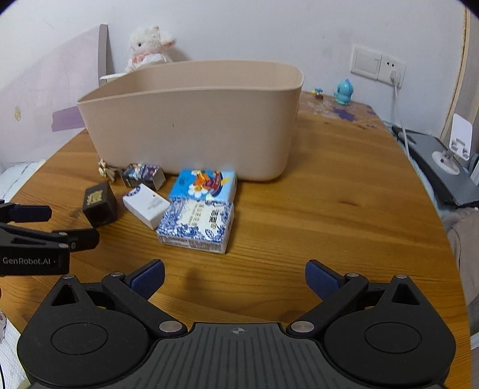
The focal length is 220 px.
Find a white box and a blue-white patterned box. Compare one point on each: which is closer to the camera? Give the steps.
White box: pixel (147, 206), depth ≈ 22.4 cm
Blue-white patterned box: pixel (196, 223), depth ≈ 19.8 cm
Compare the depths: 19.8 < 22.4
Closer to the camera: blue-white patterned box
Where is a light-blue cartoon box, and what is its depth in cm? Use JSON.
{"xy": [205, 184], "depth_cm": 23.5}
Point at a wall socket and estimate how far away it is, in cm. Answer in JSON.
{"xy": [377, 67], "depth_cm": 44.7}
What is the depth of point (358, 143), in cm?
35.1
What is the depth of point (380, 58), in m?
0.42
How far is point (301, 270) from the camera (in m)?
0.19
